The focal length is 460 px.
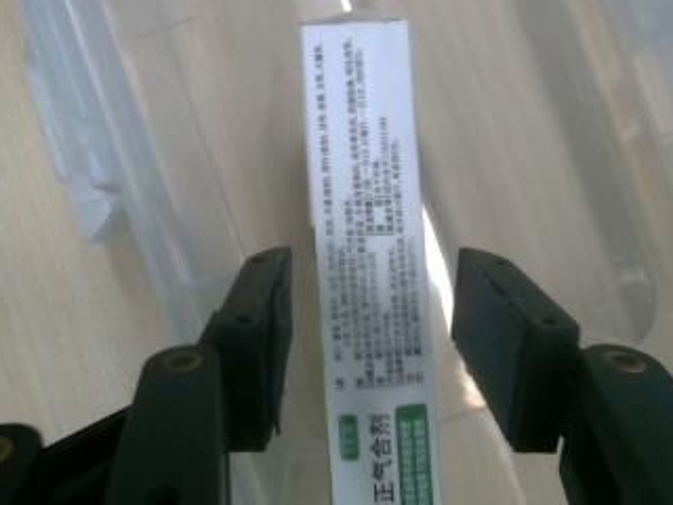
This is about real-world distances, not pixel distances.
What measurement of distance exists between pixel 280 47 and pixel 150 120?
68mm

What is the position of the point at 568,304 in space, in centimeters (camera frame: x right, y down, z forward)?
(10.7, 2.4, 21.0)

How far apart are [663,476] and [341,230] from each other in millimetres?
77

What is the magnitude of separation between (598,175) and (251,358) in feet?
0.653

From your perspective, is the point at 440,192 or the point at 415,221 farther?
the point at 440,192

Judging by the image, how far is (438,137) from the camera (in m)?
0.209

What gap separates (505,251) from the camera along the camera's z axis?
210mm

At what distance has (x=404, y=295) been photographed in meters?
0.111

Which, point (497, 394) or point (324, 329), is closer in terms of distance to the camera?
point (497, 394)

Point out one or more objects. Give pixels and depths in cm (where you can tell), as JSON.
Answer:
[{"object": "bin wall", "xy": [150, 198]}, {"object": "carton", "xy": [364, 198], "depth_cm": 11.1}]

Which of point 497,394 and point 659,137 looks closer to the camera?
point 497,394

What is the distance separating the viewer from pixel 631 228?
0.211 m

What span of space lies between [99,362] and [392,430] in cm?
15.2

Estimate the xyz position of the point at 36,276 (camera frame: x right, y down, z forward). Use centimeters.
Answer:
(-13.5, 1.1, 20.3)

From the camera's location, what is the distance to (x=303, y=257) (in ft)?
0.679

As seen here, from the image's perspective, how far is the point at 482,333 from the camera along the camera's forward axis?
3.42 inches

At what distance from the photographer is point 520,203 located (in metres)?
0.210

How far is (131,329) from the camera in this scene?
204 mm
